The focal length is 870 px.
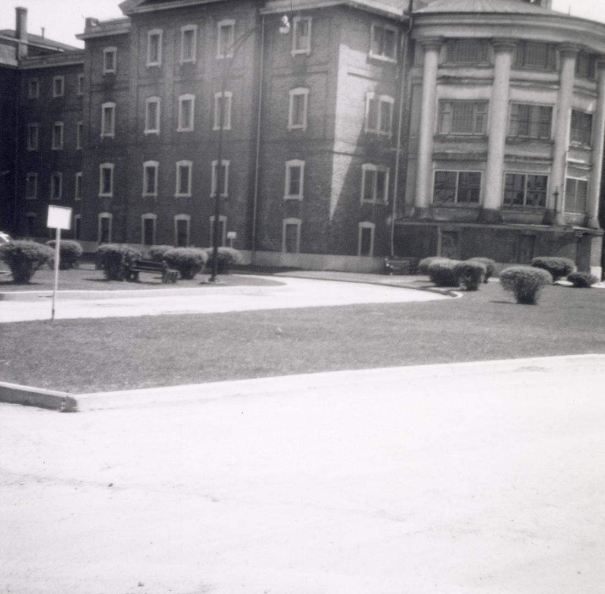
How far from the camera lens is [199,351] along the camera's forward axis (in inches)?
510

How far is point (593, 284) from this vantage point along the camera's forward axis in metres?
40.9

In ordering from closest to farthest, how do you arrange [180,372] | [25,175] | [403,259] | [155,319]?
1. [180,372]
2. [155,319]
3. [403,259]
4. [25,175]

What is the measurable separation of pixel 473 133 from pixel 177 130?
1710 centimetres

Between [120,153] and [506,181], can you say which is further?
[120,153]

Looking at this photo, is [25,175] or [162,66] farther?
[25,175]

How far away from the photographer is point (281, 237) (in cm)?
4700

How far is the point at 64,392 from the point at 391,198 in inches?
1596

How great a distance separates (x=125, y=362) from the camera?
11531 mm

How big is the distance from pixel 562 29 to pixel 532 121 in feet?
16.2

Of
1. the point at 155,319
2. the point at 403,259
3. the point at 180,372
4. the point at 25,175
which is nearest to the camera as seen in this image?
the point at 180,372

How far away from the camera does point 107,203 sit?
184 ft

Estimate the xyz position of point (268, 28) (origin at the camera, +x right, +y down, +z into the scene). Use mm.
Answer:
(-1800, -14413, 46750)

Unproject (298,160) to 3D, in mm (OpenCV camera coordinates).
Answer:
(-204, -7214, 46188)

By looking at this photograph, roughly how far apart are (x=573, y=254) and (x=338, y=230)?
41.4 ft

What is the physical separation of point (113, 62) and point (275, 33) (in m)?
14.4

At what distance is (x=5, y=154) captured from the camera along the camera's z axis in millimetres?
66188

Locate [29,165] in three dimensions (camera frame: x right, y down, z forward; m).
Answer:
(-20.62, -9.96, 65.88)

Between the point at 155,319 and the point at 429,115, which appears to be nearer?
the point at 155,319

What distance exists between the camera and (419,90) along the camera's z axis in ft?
158

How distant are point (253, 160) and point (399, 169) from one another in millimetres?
8162

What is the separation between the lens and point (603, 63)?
158ft

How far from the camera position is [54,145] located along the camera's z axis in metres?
64.4
